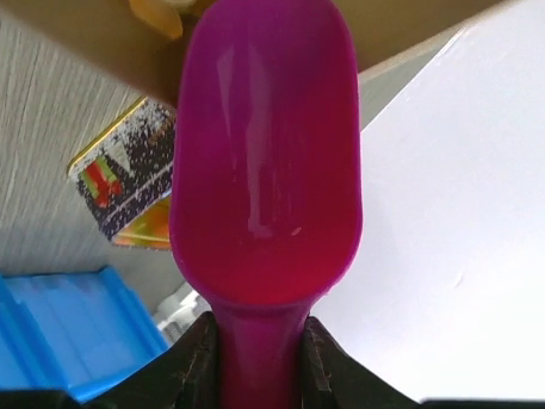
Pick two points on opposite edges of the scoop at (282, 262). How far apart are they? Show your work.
Real span ≈ 4.3 cm
Endpoints: (177, 262), (350, 262)
Span in pixels = 350 − 177 = 173 px
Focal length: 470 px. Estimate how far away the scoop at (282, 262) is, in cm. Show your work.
Distance from the camera = focal length × real span / span in pixels = 470 × 4.3 / 173 = 11.7 cm
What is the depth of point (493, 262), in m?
0.52
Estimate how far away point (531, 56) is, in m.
0.44
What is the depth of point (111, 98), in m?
0.25
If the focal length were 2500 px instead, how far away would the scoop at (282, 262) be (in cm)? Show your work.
Distance from the camera = focal length × real span / span in pixels = 2500 × 4.3 / 173 = 62.1 cm
